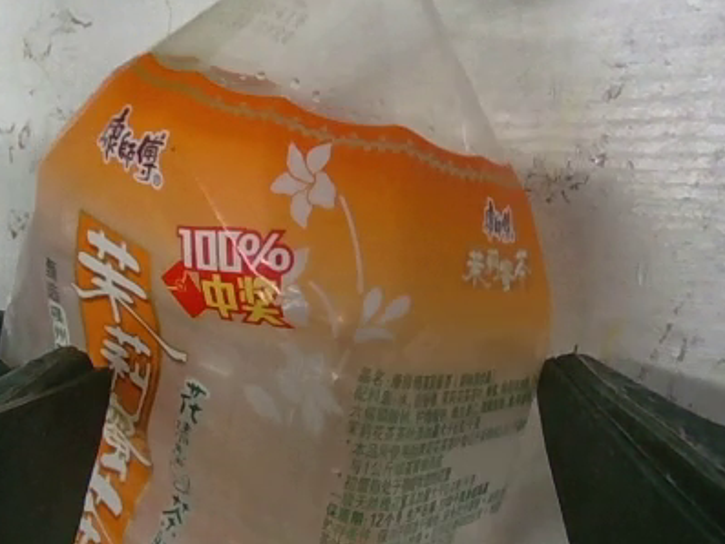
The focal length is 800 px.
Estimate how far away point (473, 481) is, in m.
0.14
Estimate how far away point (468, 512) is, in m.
0.14
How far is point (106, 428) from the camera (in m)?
0.14
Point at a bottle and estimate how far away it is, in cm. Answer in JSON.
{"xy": [280, 260], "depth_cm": 11.5}
